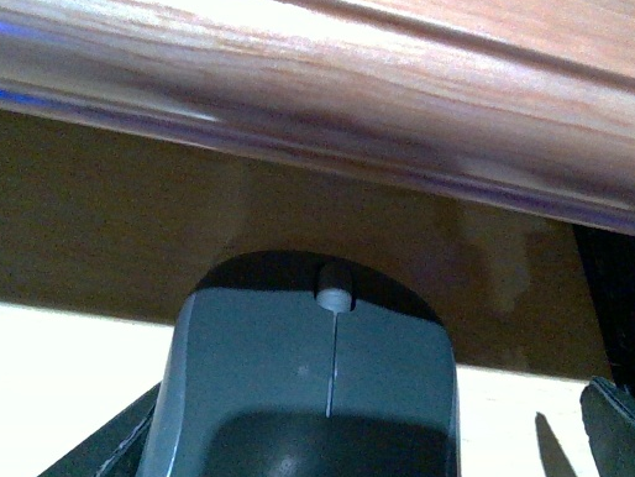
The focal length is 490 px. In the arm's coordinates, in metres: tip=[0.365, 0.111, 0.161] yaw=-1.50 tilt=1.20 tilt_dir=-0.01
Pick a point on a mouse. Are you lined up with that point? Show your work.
Mouse: pixel (305, 444)
Where the gripper would land if lowered vertically: (376, 397)
Offset right in the picture ≈ -0.015 m
Offset up in the picture ≈ -0.015 m
Picture right, in the arm's axes = (cos(yaw), sin(yaw)) = (cos(-1.50), sin(-1.50)) = (0.071, -0.997)
Picture up, in the arm's axes = (-sin(yaw), cos(yaw)) = (0.997, 0.071)
Move = offset right * picture right + offset up * picture up = -0.015 * (0.071, -0.997) + (-0.015) * (0.997, 0.071) = (-0.016, 0.014) m
New position = tip + move = (0.365, 0.111) + (-0.016, 0.014) = (0.349, 0.125) m
Length of the move = sqrt((-0.016)^2 + 0.014^2) = 0.021 m
Lined up (within 0.02 m)? 0.021 >= 0.02, so no
